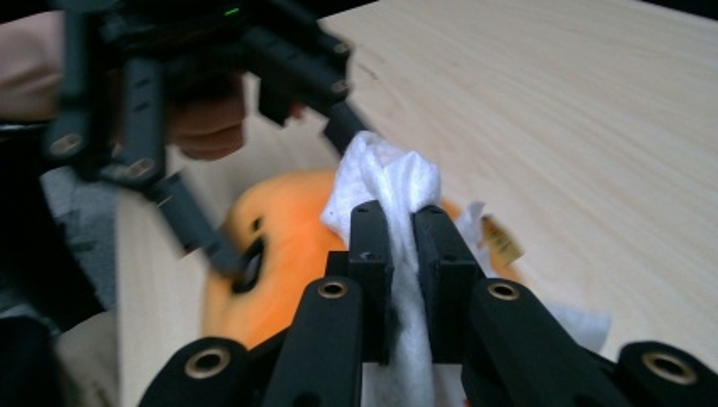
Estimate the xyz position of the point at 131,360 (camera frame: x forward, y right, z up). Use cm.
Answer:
(20.1, -12.5, -8.7)

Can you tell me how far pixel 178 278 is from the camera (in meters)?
0.236

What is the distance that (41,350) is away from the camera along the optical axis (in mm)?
294

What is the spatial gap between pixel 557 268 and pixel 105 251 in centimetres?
135.0

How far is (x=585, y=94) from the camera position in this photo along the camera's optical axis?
32.1cm

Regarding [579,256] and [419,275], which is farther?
[579,256]

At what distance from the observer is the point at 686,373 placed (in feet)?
0.165

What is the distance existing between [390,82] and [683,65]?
0.266 meters

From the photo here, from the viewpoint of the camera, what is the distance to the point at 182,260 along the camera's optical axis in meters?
0.245

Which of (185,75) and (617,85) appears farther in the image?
(617,85)

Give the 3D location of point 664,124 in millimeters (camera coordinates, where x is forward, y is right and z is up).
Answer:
(282, 236, 61)

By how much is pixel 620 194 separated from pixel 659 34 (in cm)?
25.4

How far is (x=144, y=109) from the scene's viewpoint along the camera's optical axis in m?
0.129

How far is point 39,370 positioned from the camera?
276 mm

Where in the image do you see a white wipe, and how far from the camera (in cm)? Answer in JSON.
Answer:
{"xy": [385, 178], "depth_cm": 11.2}

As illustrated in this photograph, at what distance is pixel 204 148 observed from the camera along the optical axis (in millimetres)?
184

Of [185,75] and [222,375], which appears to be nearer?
[222,375]

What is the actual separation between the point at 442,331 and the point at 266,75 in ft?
0.421

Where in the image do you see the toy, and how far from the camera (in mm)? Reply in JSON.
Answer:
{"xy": [288, 246], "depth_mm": 105}
